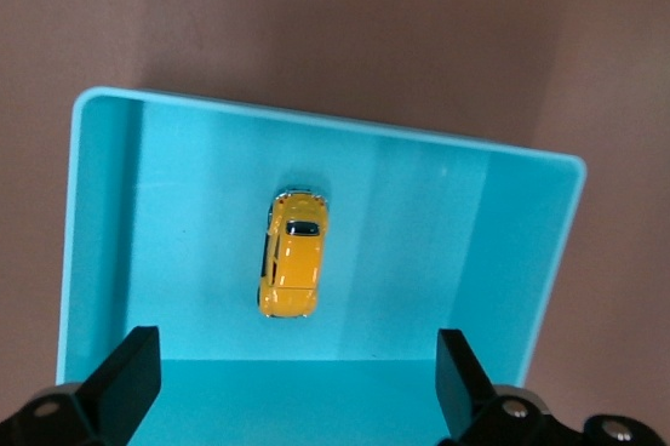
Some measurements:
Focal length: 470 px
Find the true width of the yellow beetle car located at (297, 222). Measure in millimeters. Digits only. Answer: 44
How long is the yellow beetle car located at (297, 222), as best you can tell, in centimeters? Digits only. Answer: 10.0
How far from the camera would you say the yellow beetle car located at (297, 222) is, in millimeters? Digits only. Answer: 344
